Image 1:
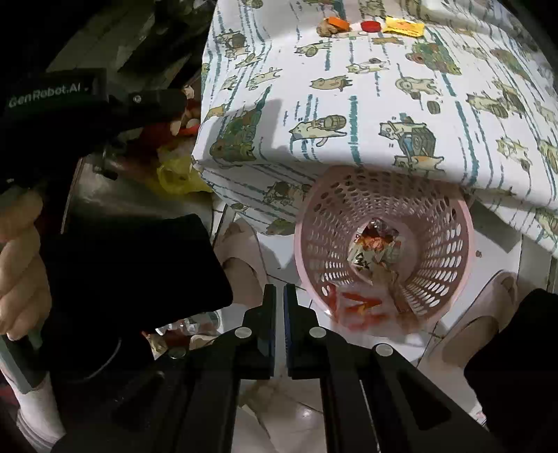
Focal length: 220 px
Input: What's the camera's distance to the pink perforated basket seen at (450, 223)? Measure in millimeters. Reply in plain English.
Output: The camera is 238 millimetres from the pink perforated basket seen at (450, 223).
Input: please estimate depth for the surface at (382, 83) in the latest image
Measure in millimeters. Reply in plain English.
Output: Looks like 151 millimetres.
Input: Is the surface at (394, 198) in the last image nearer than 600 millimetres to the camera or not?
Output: Yes
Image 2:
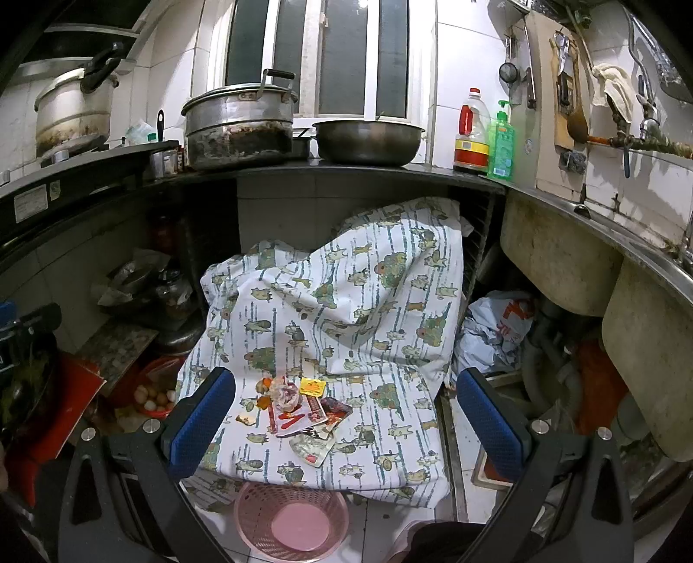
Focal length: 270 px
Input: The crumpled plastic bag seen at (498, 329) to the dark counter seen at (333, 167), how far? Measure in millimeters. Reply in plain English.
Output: The distance is about 560 millimetres.
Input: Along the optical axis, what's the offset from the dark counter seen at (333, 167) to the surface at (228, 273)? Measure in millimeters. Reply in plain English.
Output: It's 228 millimetres farther away.
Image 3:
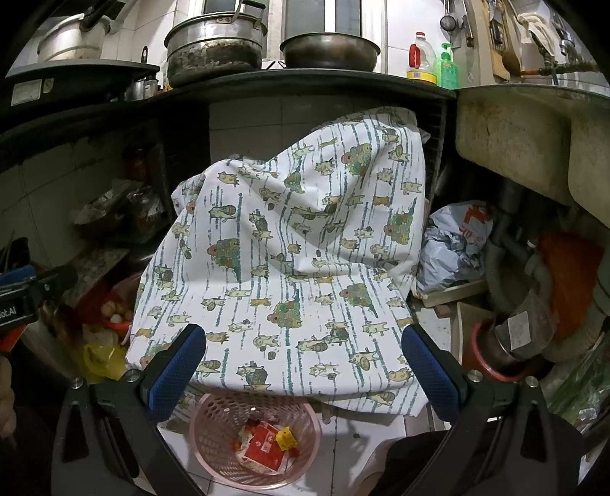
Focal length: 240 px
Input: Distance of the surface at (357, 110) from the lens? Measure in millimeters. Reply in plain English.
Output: 687 millimetres from the camera.
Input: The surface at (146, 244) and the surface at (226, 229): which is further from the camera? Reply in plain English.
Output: Looks like the surface at (146, 244).
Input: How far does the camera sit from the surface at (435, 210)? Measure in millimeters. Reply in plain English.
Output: That's 663 millimetres.
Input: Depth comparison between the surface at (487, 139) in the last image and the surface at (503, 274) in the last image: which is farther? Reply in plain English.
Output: Probably the surface at (503, 274) in the last image.
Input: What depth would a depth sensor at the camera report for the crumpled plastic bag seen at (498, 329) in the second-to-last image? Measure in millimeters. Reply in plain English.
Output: Approximately 612 millimetres.
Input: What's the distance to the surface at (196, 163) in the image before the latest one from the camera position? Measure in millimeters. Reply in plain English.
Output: Around 448 millimetres.
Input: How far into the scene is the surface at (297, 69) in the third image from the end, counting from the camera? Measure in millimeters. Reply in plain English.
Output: 202 millimetres, roughly.
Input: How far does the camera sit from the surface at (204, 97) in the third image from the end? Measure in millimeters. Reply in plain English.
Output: 273 millimetres or so.
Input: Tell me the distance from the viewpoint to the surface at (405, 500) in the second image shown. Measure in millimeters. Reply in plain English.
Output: It's 395 millimetres away.
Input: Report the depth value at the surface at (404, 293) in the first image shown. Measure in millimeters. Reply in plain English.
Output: It's 339 millimetres away.
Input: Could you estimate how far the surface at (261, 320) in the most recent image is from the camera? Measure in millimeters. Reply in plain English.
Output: Its depth is about 423 millimetres.
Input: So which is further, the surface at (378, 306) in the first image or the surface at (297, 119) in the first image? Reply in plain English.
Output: The surface at (378, 306) in the first image is deeper.
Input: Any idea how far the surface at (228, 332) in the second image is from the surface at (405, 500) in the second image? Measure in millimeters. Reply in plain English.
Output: The distance is about 501 millimetres.
